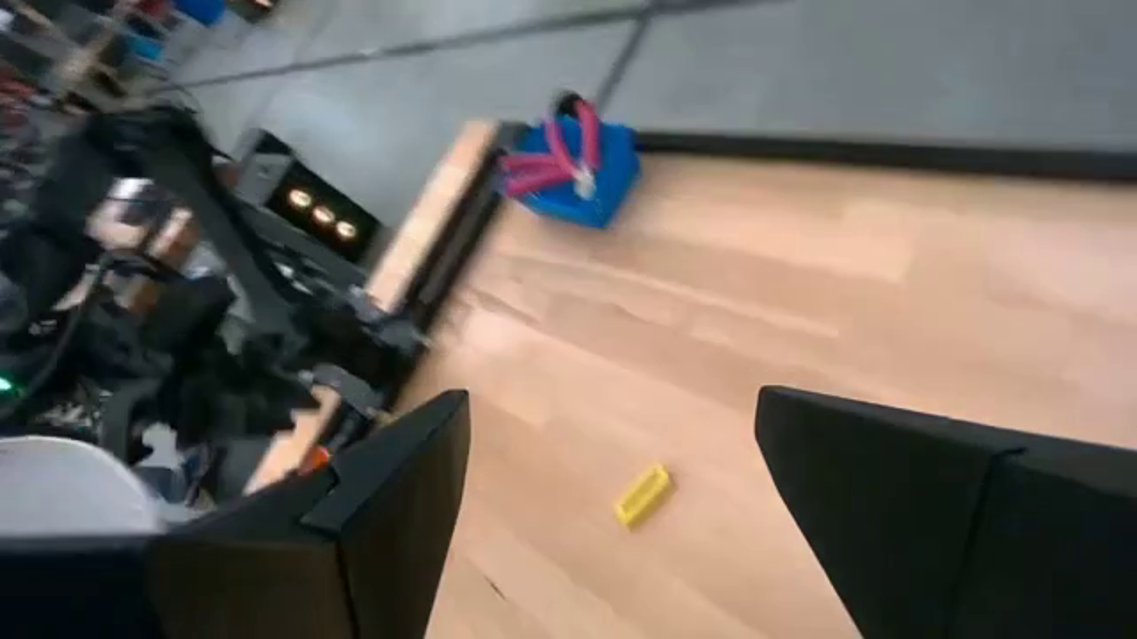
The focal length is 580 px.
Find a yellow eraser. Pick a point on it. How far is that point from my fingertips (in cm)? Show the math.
Where the fingertips would meet: pixel (621, 414), depth ≈ 10.9 cm
Yellow eraser: pixel (636, 504), depth ≈ 48.0 cm
Forward = object depth - fingertip depth = 48.0 - 10.9 = 37.1 cm
Right of the fingertips ≈ 4.9 cm
Down from the fingertips ≈ 13.9 cm
Total distance = sqrt(forward^2 + right^2 + down^2) = sqrt(37.1^2 + 4.9^2 + 13.9^2) = 39.9 cm
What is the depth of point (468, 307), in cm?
72.5
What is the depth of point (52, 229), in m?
0.435
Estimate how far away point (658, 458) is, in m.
0.494
